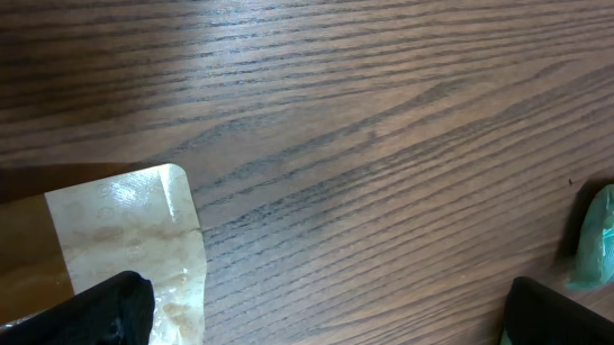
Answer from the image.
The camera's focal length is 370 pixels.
what depth is pixel (421, 125) at
I need it in millimetres.
Answer:
172
Pixel (342, 119) or pixel (190, 106), farther from camera?
Answer:
pixel (342, 119)
Distance from pixel (490, 209) to pixel (342, 119) (millimetres)?
Answer:
116
How much is the distance from pixel (190, 106) to pixel (530, 125) (millimetres)?
Answer:
178
Let me know the depth of pixel (490, 209). I need it in millimetres.
Answer:
210
Work out how far pixel (183, 261) is from the camera's viewpoint. I need it in millimetres.
Answer:
145
i need the depth for pixel (119, 263)
I need it in millimetres.
Answer:
130
Could you tell me how far apart pixel (421, 125) and pixel (183, 261) really are (millimetres)?
Answer:
120
